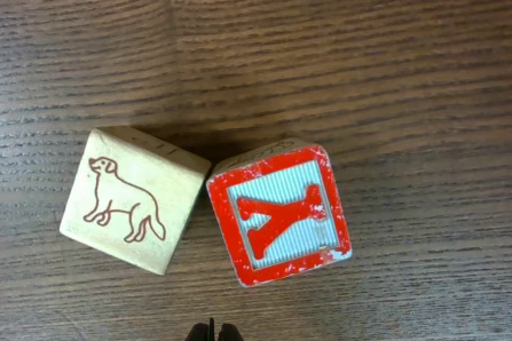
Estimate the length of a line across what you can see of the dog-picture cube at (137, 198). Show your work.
Real span ≈ 3.0 cm
Opposite edges: (76, 172), (187, 219)
Span in the image = √((187 − 76)² + (219 − 172)²) = 121 px
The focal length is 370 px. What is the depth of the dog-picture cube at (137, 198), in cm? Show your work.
Depth = focal length × real span ÷ span in the image = 370 × 3.0 ÷ 121 = 9.2 cm
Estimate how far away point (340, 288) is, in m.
0.126
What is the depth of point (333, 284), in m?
0.126
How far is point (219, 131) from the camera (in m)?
0.117
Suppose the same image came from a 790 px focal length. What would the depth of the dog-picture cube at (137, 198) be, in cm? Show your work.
Depth = focal length × real span ÷ span in the image = 790 × 3.0 ÷ 121 = 19.6 cm
